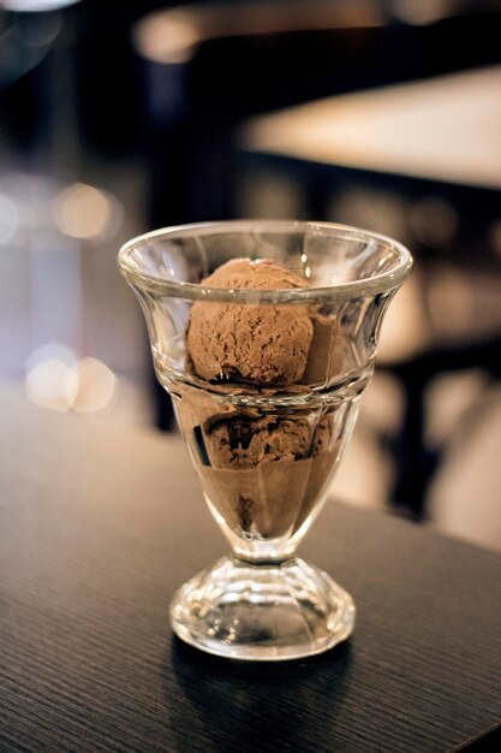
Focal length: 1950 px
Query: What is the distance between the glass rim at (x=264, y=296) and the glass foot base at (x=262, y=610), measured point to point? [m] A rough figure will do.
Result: About 0.12 m.
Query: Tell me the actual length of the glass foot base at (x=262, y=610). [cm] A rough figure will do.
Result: 6 cm end to end.
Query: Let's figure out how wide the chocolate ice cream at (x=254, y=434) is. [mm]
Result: Roughly 51 mm.
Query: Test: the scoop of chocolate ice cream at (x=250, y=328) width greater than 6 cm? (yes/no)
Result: No
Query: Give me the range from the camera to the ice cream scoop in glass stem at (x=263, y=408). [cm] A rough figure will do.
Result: Around 64 cm.
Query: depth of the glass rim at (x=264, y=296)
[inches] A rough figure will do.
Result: Estimated at 24 in.
